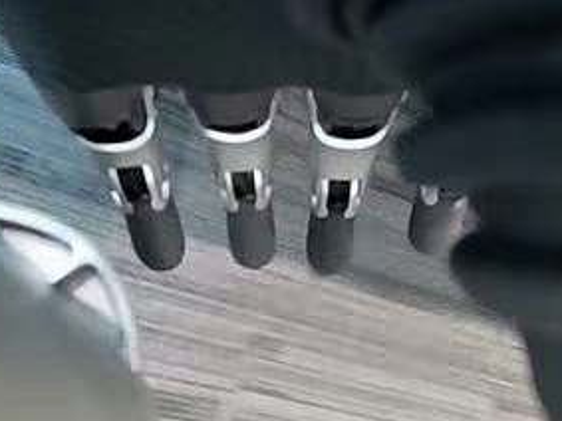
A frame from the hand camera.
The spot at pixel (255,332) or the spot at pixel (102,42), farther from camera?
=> spot at pixel (255,332)
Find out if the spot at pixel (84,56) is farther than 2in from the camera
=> Yes.
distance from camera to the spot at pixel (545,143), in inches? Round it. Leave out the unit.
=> 2
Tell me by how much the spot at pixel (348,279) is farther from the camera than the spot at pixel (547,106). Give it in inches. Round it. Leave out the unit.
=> 23
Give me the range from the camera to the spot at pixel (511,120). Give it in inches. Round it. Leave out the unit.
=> 2
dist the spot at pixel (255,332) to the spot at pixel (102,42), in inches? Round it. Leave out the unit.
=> 21
